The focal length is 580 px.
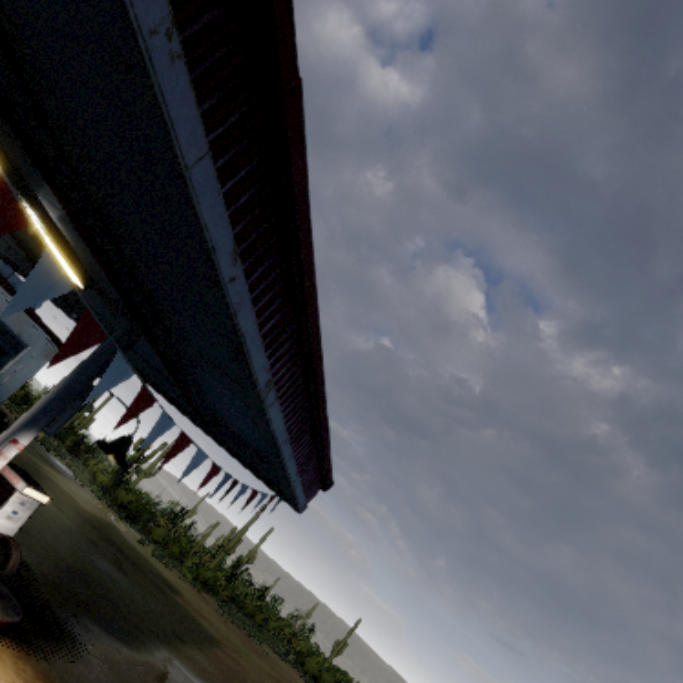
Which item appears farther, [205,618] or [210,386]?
[205,618]

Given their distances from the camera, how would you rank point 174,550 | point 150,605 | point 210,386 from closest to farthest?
1. point 210,386
2. point 150,605
3. point 174,550

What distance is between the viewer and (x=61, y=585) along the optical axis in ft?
37.3

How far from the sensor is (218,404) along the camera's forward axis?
30.1 feet

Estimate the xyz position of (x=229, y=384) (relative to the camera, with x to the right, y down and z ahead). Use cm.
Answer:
(-148, 58, 747)

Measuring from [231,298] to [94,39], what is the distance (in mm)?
1640

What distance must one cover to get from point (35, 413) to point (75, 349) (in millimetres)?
3925

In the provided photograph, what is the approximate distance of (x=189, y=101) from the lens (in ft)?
9.00

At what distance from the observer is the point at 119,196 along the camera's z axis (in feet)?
16.1

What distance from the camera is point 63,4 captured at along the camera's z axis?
10.5ft

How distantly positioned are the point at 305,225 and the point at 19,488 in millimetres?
5402

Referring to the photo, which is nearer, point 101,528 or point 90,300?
point 90,300

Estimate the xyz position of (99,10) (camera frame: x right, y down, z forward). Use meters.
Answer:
(-0.96, -1.29, 2.38)

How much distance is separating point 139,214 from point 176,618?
18257 millimetres

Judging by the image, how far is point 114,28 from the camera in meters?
2.40

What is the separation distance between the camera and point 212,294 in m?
4.08

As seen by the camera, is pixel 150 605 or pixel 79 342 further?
pixel 150 605

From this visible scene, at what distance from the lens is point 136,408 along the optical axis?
169 inches

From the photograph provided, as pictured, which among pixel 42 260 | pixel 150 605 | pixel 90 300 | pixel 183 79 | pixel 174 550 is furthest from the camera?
pixel 174 550

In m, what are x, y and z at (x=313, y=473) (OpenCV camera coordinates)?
(-0.48, 2.11, 9.00)

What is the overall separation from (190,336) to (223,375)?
0.66 metres

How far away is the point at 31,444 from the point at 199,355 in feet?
99.7

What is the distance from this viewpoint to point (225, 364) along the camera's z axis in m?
6.78
